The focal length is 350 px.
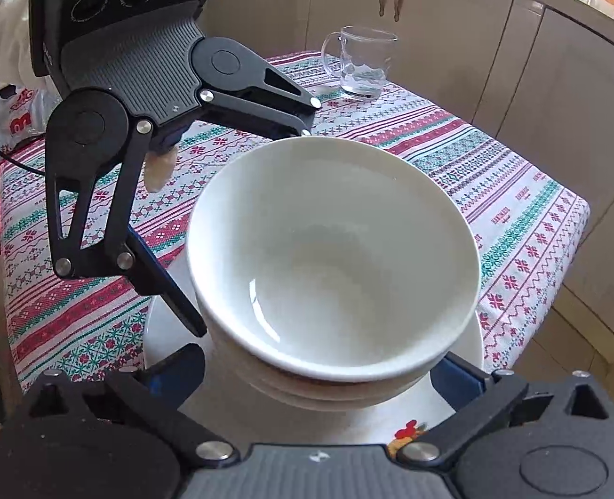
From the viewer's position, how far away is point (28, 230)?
0.27 meters

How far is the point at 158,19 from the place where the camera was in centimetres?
14.8

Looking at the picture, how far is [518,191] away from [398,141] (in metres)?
0.16

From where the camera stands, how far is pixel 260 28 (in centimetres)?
139.0

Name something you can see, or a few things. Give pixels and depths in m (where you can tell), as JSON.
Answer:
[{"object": "top bowl", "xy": [331, 255], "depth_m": 0.153}, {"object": "white plate", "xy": [162, 336]}, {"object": "glass mug", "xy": [361, 63]}]

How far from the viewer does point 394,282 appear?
0.14m

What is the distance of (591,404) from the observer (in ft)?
0.20

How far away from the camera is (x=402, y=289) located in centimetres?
13.6

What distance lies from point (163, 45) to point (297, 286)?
5.75 inches

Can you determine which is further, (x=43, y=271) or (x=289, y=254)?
(x=43, y=271)

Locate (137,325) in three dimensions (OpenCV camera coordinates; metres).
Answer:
(-0.115, 0.050, 0.215)

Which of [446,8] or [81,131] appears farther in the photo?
[446,8]

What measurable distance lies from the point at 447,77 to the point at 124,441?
1094mm

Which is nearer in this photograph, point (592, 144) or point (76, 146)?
point (76, 146)

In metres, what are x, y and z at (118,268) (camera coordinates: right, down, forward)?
(-0.082, 0.007, 0.137)

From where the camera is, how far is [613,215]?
0.65 meters

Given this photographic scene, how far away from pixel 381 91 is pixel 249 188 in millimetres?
411

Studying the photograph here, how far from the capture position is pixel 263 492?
4.4 centimetres
